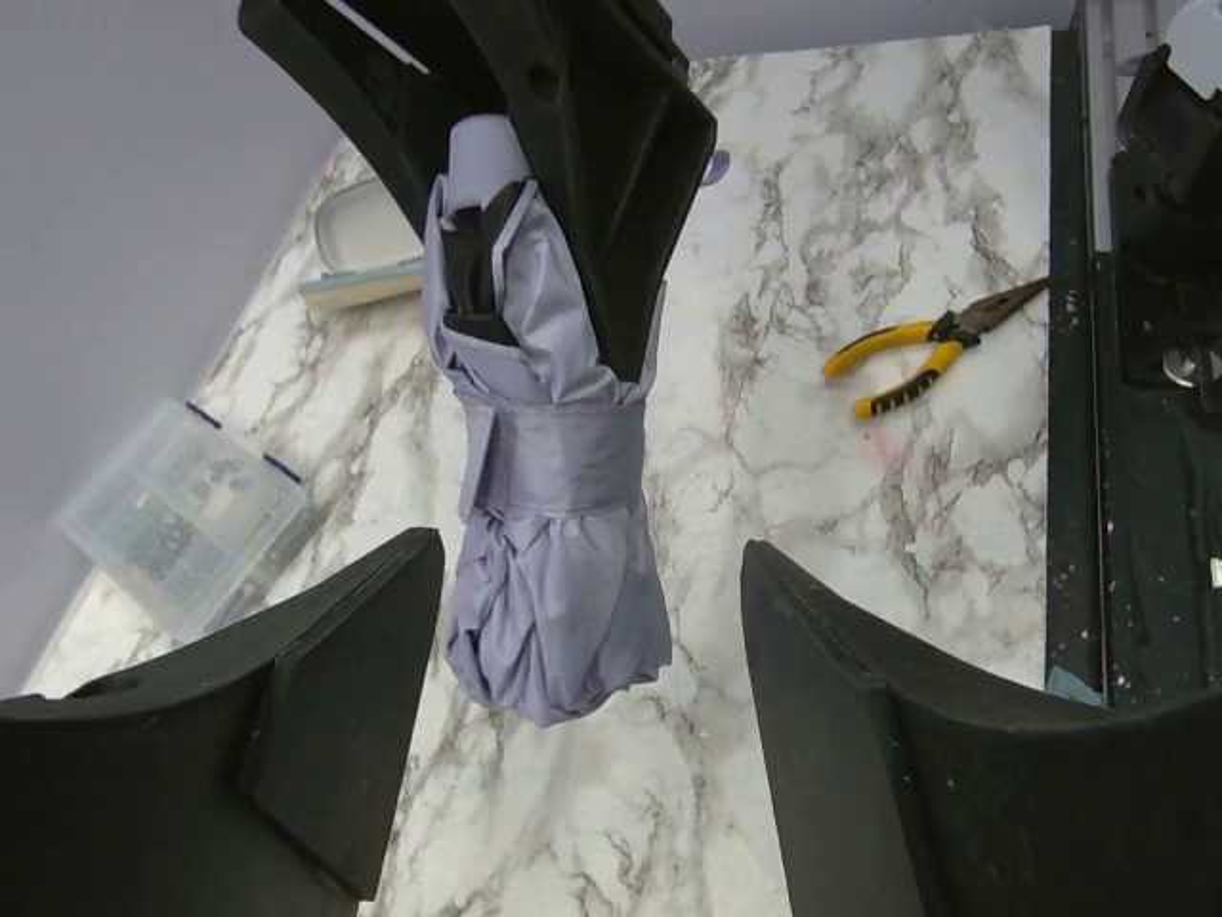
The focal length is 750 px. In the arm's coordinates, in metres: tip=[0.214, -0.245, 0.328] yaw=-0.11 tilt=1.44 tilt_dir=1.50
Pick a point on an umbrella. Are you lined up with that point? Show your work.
Umbrella: pixel (558, 606)
Spot straight below the gripper: (767, 794)
Error right in the picture ≈ -0.022 m
Error up in the picture ≈ 0.010 m
Picture right, in the arm's axes = (cos(yaw), sin(yaw)) = (cos(-0.11), sin(-0.11)) = (0.994, -0.110)
Picture up, in the arm's axes = (-sin(yaw), cos(yaw)) = (0.110, 0.994)
Move = error right × picture right + error up × picture up = -0.022 × (0.994, -0.110) + 0.010 × (0.110, 0.994) = (-0.021, 0.012) m
Target = tip + move = (0.214, -0.245) + (-0.021, 0.012) = (0.193, -0.233) m
Length of the move = √((-0.021)² + 0.012²) = 0.024 m
Lined up (within 0.02 m)? 0.024 ≥ 0.02, so no
